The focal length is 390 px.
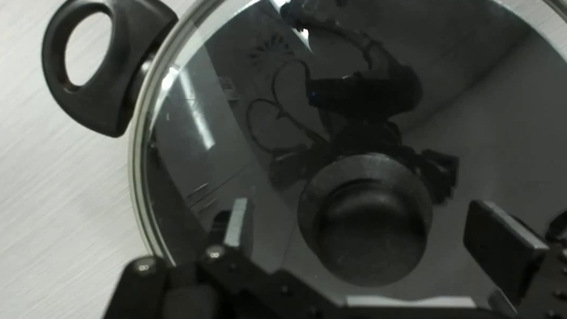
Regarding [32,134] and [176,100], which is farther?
[32,134]

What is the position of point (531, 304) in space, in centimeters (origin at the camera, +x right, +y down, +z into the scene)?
(5.7, 3.3, 8.8)

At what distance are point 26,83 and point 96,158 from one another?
0.273 feet

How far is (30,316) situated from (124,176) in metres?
0.17

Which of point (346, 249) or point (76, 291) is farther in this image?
point (76, 291)

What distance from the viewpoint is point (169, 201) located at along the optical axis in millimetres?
231

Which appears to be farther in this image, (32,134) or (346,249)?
(32,134)

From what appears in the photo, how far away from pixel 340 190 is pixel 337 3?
3.62 inches

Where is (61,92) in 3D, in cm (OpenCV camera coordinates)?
(-11.8, -3.6, 21.0)

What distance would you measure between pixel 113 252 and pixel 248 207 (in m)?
0.25

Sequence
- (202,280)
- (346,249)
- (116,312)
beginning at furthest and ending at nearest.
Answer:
(346,249) > (202,280) > (116,312)

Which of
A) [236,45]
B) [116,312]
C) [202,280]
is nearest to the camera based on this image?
[116,312]

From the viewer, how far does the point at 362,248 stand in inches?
6.02

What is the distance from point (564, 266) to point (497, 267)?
2.8 cm

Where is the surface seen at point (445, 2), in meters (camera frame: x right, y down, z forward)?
(0.076, -0.074, 0.185)

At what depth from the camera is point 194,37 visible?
192 millimetres

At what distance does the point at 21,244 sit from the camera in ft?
1.15

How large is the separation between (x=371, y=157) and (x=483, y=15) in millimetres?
89

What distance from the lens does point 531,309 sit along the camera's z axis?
0.09m

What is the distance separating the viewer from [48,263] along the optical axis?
35.1 cm

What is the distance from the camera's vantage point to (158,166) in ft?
0.72

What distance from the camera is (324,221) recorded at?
0.16 m

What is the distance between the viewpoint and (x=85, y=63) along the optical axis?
0.32 metres
